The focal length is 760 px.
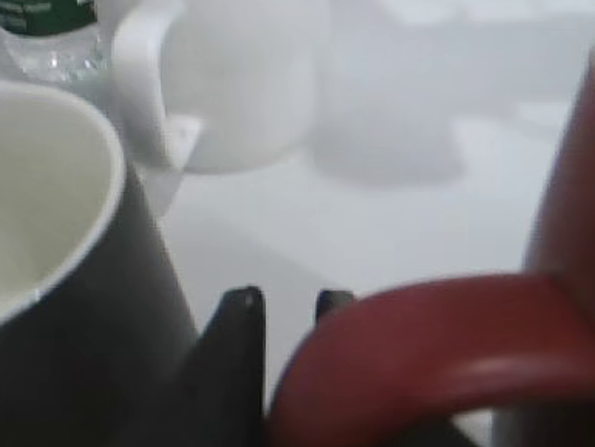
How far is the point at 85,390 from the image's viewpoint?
0.513 feet

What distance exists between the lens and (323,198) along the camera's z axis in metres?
0.272

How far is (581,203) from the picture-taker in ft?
0.245

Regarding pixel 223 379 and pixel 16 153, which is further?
pixel 16 153

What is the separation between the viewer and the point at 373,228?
261mm

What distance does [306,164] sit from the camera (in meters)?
0.286

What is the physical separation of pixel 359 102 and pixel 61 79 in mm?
133

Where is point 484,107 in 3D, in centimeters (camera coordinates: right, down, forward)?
(7.4, -4.6, 30.2)

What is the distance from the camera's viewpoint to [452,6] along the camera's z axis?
14.00 inches

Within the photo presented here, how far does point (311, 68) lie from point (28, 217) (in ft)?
0.392

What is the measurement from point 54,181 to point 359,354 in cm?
13.9

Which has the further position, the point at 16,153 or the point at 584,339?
the point at 16,153

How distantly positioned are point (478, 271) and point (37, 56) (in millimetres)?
206

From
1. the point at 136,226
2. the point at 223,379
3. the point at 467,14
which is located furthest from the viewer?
the point at 467,14

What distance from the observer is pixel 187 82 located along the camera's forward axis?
9.93 inches

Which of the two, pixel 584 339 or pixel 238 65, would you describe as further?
pixel 238 65

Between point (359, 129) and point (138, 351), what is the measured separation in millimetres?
155

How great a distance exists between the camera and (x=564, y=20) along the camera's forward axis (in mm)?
341

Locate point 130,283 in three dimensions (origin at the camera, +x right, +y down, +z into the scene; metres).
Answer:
(-0.035, 0.013, 0.162)

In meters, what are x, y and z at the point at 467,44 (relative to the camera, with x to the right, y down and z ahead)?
(0.075, -0.079, 0.334)

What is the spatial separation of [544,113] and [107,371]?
20.5 cm

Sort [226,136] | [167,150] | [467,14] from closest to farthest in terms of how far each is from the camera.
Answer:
[167,150] → [226,136] → [467,14]

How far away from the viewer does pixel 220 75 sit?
0.254 m
